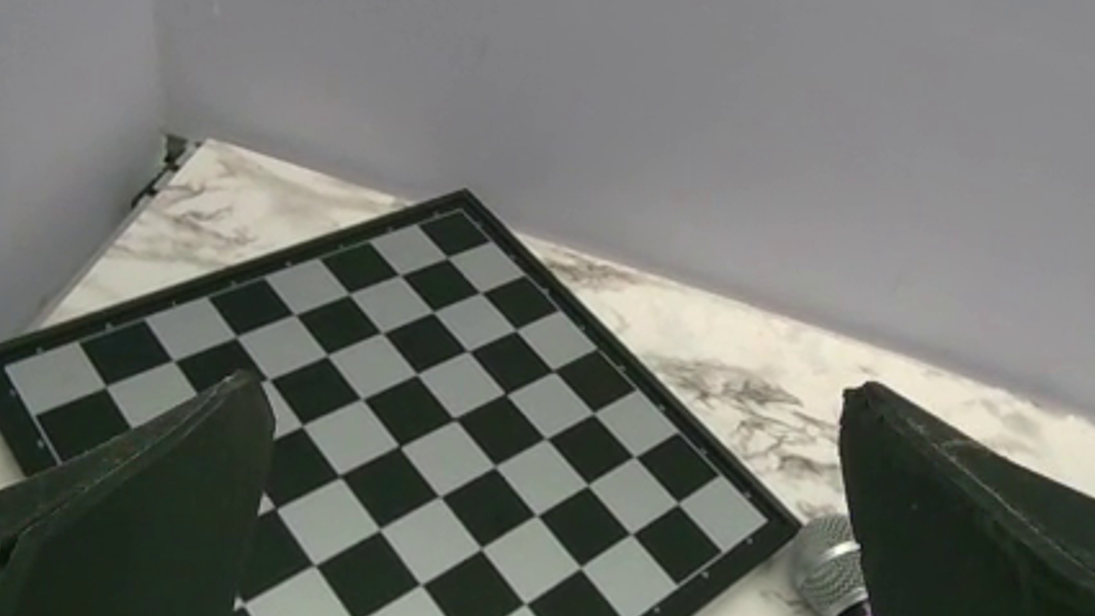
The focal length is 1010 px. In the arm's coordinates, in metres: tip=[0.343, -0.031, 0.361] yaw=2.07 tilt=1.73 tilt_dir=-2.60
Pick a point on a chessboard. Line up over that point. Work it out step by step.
Chessboard: pixel (498, 509)
Where the gripper would land: below the image
Error right in the image ~ 0.034 m
Error up in the image ~ 0.214 m
Image right, in the arm's axes = (cos(yaw), sin(yaw)) = (cos(2.07), sin(2.07)) = (-0.479, 0.878)
Image up, in the arm's axes = (-sin(yaw), cos(yaw)) = (-0.878, -0.479)
Move = error right * image right + error up * image up = 0.034 * (-0.479, 0.878) + 0.214 * (-0.878, -0.479) = (-0.204, -0.073) m
Goal = tip + move = (0.343, -0.031) + (-0.204, -0.073) = (0.139, -0.104) m
Length of the move = sqrt((-0.204)**2 + (-0.073)**2) = 0.217 m
Lined up before the move (within 0.02 m)? 0.217 >= 0.02, so no
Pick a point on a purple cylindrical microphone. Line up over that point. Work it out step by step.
Purple cylindrical microphone: pixel (830, 586)
Where the gripper would land: below the image
Error right in the image ~ 0.206 m
Error up in the image ~ 0.187 m
Image right, in the arm's axes = (cos(yaw), sin(yaw)) = (cos(2.07), sin(2.07)) = (-0.479, 0.878)
Image up, in the arm's axes = (-sin(yaw), cos(yaw)) = (-0.878, -0.479)
Move = error right * image right + error up * image up = 0.206 * (-0.479, 0.878) + 0.187 * (-0.878, -0.479) = (-0.263, 0.091) m
Goal = tip + move = (0.343, -0.031) + (-0.263, 0.091) = (0.080, 0.060) m
Length of the move = sqrt((-0.263)**2 + 0.091**2) = 0.278 m
Lined up before the move (within 0.02 m)? 0.278 >= 0.02, so no
